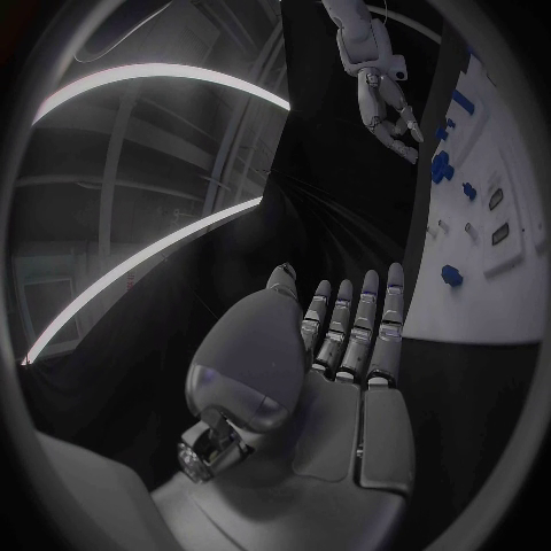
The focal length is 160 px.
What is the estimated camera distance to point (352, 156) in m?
1.091

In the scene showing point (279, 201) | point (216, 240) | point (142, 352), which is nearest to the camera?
point (142, 352)

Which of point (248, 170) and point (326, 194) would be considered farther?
point (248, 170)

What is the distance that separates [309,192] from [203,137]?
1648 mm

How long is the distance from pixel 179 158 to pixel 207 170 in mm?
499

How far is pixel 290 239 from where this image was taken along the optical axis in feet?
4.167

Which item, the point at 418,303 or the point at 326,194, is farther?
the point at 326,194

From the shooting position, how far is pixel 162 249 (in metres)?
1.187

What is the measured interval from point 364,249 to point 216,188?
7.642 feet

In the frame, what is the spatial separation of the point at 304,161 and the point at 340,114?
49.8 cm

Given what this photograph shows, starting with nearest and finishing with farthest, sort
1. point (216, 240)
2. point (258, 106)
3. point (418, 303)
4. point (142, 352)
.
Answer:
point (418, 303) < point (142, 352) < point (216, 240) < point (258, 106)

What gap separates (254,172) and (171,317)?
290.4 centimetres

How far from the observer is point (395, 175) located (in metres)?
0.957

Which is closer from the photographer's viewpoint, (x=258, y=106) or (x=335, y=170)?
(x=335, y=170)

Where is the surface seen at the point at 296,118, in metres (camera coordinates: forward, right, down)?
(1.221, 0.177, -1.215)

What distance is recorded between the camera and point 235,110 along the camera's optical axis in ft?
6.023

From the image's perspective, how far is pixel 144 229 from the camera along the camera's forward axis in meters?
1.634

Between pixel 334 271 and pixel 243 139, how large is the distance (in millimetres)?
2387

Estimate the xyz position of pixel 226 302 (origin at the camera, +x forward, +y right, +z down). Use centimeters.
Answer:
(75.1, -25.5, 10.4)

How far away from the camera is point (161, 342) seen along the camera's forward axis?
0.507 m

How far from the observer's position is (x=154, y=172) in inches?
54.76

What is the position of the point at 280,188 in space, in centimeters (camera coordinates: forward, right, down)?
(139.8, 2.2, -66.0)

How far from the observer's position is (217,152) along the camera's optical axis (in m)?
2.000
